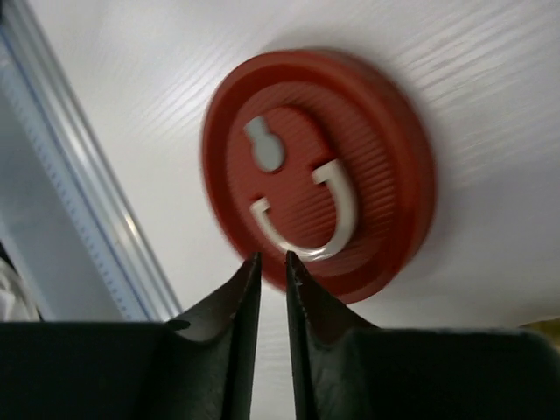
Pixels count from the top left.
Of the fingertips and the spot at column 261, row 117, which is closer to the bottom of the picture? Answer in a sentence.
The fingertips are closer to the bottom edge than the spot at column 261, row 117.
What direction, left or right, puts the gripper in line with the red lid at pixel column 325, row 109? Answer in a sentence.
Pretty sure it's right.
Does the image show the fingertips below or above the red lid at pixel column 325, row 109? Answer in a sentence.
The fingertips appear below the red lid at pixel column 325, row 109 in the image.
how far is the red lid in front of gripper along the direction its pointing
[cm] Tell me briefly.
The red lid: 3.7 centimetres.
